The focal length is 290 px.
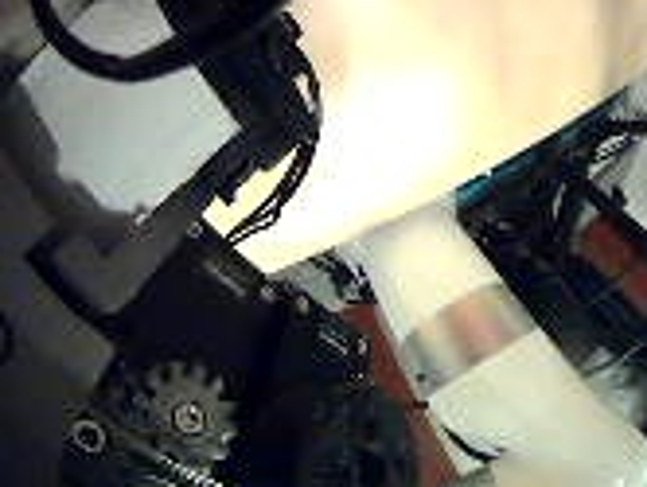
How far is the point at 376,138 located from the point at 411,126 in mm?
23

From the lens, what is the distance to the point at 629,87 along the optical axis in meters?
0.241

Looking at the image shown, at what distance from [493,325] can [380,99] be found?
0.161m

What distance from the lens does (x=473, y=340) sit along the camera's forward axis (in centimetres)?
18.1

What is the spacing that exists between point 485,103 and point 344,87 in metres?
0.102

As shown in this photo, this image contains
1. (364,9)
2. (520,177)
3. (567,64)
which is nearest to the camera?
(364,9)

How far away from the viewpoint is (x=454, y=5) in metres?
0.100

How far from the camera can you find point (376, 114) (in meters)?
0.145

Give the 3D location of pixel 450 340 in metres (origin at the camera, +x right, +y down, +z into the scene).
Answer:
(0.078, 0.068, 0.189)

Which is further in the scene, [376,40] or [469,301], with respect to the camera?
[469,301]

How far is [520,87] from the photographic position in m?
0.153

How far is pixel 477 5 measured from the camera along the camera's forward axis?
0.332 ft

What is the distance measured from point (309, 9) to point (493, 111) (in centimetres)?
14.4

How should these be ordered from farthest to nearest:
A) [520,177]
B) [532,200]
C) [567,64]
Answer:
[532,200] > [520,177] > [567,64]

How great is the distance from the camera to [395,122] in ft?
0.501

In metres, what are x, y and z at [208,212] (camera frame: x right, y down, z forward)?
(-0.067, -0.015, 0.174)

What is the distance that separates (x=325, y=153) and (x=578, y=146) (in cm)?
41.1

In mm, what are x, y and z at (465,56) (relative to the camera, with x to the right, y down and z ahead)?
(78, -98, 126)

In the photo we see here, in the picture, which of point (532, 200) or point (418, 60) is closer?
point (418, 60)

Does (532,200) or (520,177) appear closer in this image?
(520,177)

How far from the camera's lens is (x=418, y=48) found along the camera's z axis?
11.7 centimetres

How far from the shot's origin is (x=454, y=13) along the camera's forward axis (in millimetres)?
104

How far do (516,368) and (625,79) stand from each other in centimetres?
31.9
